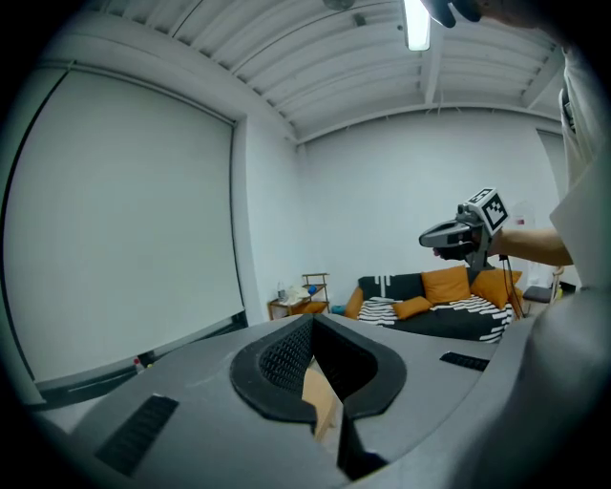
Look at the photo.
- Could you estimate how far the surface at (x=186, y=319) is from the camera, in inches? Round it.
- ~30 inches
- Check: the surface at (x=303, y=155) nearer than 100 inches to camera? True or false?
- True
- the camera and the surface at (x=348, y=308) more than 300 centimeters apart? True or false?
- False
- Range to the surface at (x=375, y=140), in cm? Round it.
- ~156 centimeters
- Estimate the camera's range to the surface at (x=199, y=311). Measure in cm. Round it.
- ~85 centimeters
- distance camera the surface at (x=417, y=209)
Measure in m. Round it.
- ~1.43 meters
